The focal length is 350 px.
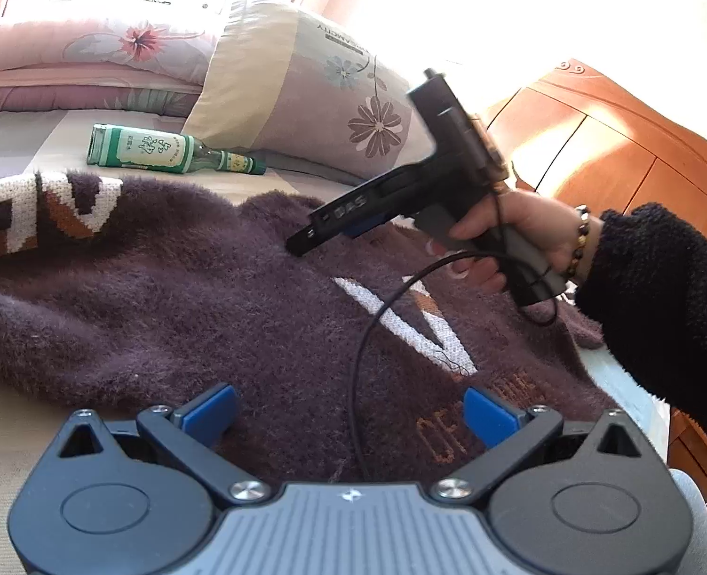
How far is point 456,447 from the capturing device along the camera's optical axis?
0.181m

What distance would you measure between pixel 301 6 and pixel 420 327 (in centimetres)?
59.1

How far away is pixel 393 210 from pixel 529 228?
0.099m

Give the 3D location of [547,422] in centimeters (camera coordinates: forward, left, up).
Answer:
(8.2, -5.4, -3.7)

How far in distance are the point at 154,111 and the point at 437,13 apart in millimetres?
1439

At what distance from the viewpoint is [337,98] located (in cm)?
47.5

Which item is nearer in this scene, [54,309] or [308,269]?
[54,309]

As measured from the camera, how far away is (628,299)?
7.34 inches

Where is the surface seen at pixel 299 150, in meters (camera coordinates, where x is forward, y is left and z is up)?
(0.496, 0.081, 0.206)

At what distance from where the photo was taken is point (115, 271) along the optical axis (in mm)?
171

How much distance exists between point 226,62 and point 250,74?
0.150 feet

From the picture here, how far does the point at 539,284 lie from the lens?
233 millimetres

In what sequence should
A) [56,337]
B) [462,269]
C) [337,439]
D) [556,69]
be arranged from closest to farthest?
[56,337] < [337,439] < [462,269] < [556,69]

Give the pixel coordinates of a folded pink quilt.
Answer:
(87,67)

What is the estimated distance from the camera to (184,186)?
0.240 m

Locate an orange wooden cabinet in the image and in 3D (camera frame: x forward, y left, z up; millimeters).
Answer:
(614, 147), at (737, -744, 413)

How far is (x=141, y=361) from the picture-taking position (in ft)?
0.436

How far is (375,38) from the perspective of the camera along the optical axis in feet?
4.898
